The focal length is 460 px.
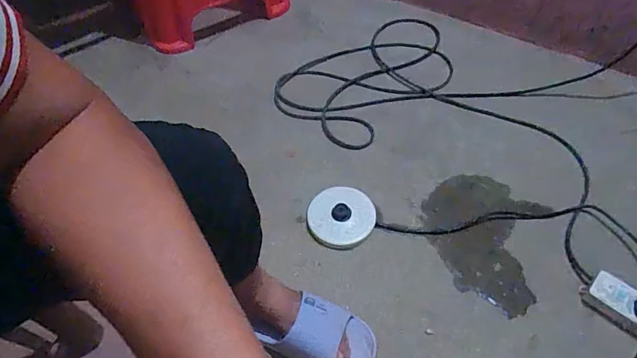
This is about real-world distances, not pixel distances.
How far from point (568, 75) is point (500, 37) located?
0.20 metres

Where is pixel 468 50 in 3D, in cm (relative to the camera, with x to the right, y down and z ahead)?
(37.2, -31.8, 113.1)

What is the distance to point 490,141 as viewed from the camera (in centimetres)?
94.4

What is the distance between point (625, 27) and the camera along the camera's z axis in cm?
101.8

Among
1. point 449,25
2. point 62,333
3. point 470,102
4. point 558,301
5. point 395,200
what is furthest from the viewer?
point 449,25

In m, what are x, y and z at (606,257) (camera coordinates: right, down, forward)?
(0.493, 0.134, 0.794)

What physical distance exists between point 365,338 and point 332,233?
195mm

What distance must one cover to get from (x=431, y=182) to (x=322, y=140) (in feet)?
0.78

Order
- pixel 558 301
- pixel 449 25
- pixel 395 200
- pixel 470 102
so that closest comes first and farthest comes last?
pixel 558 301 → pixel 395 200 → pixel 470 102 → pixel 449 25

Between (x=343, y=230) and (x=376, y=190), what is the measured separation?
0.373 feet

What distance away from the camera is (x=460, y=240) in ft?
2.71

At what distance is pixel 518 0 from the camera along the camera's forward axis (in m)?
1.20

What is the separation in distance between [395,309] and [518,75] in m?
0.65

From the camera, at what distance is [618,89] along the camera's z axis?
1.05 meters

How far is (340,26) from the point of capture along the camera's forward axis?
4.034ft

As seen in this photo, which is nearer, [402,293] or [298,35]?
[402,293]

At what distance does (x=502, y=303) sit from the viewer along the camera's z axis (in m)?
0.75

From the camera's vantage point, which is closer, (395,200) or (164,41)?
(395,200)

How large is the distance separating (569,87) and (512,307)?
1.844 feet

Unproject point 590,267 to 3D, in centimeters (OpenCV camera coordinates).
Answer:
(46.2, 15.0, 78.7)

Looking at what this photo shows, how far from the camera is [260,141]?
3.103 feet

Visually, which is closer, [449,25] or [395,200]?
[395,200]

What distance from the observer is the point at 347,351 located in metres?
0.68
